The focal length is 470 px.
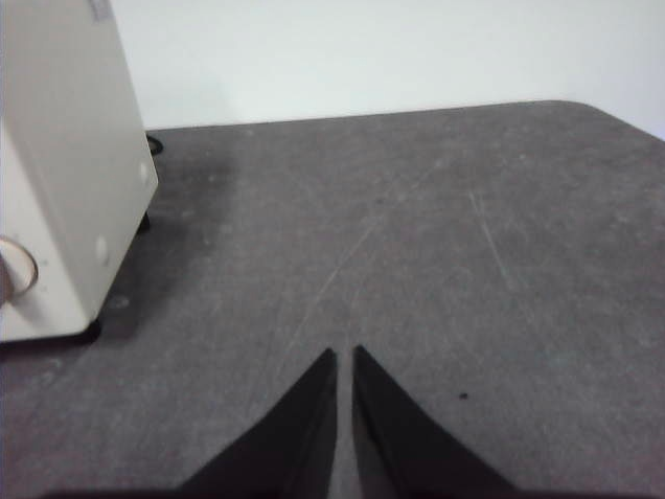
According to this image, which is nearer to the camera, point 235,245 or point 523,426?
point 523,426

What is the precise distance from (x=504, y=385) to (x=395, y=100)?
520 mm

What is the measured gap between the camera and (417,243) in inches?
15.56

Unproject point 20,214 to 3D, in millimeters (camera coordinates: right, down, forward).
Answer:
(-152, -17, 234)

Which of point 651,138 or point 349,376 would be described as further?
point 651,138

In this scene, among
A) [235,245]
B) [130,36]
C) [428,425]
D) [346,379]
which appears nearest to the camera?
[428,425]

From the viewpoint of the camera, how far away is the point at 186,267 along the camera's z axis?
38.0 centimetres

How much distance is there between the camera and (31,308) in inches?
10.36

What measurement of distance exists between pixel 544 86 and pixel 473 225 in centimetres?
40.3

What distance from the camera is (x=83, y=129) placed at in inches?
11.34

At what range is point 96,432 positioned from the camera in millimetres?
252

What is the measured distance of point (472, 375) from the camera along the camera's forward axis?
272 mm

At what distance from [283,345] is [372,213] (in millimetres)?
184

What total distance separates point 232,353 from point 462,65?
0.556 m

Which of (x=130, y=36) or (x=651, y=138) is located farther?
(x=130, y=36)

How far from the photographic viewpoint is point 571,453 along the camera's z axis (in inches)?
9.00

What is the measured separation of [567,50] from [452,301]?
530 millimetres

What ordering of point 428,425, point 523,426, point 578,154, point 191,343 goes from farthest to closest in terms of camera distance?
point 578,154 > point 191,343 > point 523,426 > point 428,425

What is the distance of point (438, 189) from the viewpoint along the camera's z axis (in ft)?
1.578

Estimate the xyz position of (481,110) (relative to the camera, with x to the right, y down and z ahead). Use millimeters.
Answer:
(224, -209, 706)

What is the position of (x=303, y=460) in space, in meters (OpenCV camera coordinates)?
(-0.004, 0.033, 0.074)

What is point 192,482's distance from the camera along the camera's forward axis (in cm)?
6.8

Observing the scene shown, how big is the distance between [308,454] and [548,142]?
59.3cm
